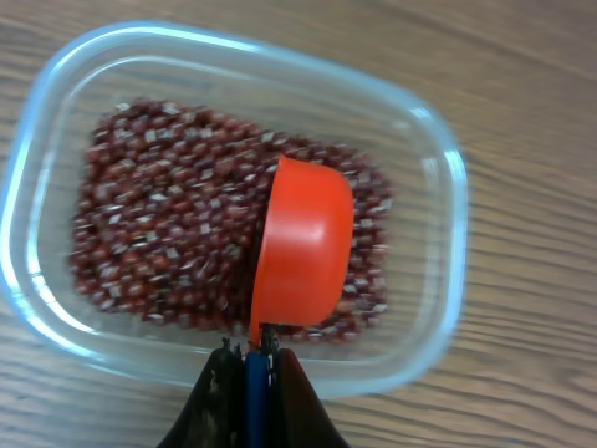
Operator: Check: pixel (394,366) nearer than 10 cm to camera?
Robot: No.
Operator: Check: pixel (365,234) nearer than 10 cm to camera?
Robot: No.
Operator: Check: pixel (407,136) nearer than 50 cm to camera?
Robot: Yes.
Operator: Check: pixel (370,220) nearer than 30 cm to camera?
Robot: Yes.
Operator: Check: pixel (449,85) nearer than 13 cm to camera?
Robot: No.
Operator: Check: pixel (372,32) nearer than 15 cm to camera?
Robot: No.
